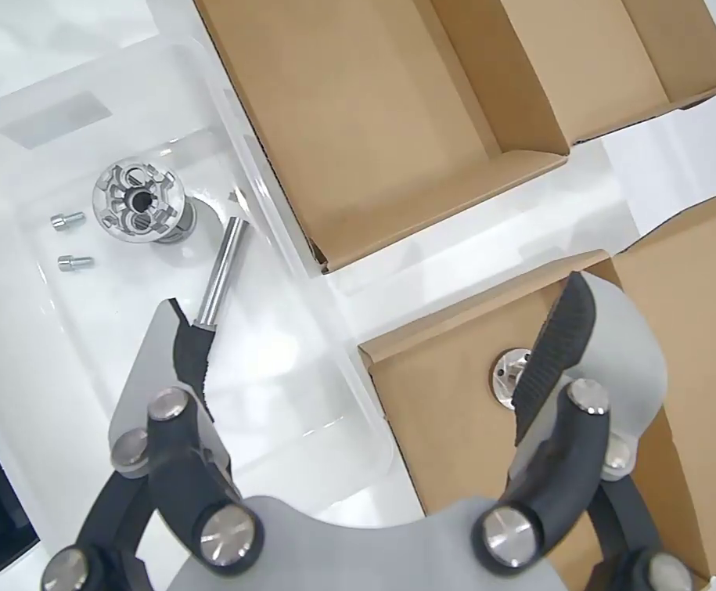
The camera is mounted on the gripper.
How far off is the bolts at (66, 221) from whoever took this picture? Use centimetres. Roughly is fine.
31 centimetres
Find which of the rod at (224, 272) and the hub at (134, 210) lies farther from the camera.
the rod
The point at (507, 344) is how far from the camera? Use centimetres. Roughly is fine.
35 centimetres
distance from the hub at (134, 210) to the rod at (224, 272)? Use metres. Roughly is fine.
0.08 metres
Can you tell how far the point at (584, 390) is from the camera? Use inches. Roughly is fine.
3 inches
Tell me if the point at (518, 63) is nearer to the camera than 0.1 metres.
no
